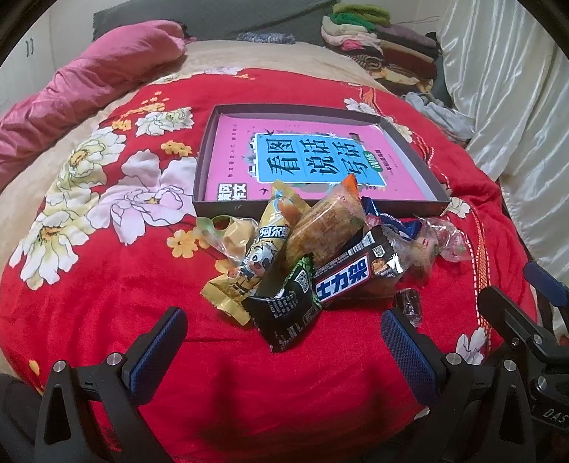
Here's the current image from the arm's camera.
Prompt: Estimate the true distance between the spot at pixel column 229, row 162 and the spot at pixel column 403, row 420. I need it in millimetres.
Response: distance from the spot at pixel column 229, row 162 to the spot at pixel column 403, row 420 is roughly 331 mm

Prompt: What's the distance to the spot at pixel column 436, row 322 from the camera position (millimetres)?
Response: In camera coordinates, the spot at pixel column 436, row 322 has a depth of 181 mm.

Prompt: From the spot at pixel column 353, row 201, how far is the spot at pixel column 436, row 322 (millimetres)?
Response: The spot at pixel column 436, row 322 lies at a distance from the spot at pixel column 353, row 201 of about 147 mm.

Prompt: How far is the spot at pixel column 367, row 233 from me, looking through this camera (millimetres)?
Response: The spot at pixel column 367, row 233 lies at roughly 172 mm from the camera.

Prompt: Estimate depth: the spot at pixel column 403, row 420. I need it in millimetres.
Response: Seen from the camera, the spot at pixel column 403, row 420 lies at a depth of 124 mm.

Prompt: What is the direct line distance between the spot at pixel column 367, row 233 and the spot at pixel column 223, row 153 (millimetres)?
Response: In the real scene, the spot at pixel column 367, row 233 and the spot at pixel column 223, row 153 are separated by 212 mm, point to point.

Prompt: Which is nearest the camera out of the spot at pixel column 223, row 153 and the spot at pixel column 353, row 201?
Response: Of the spot at pixel column 223, row 153 and the spot at pixel column 353, row 201, nearest the camera position is the spot at pixel column 353, row 201.

